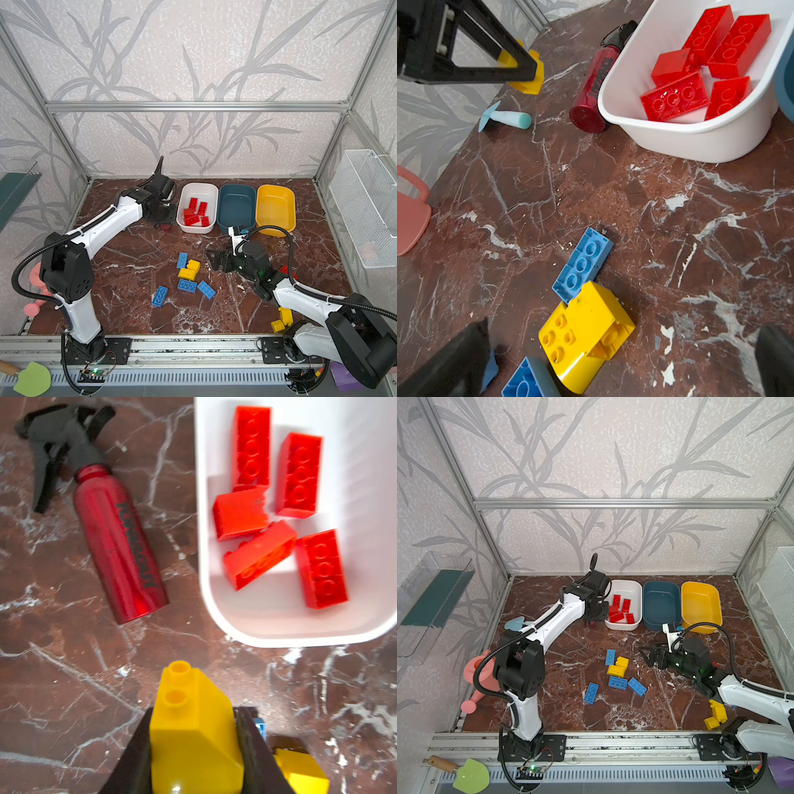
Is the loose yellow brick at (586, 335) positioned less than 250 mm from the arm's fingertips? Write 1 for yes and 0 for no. 1
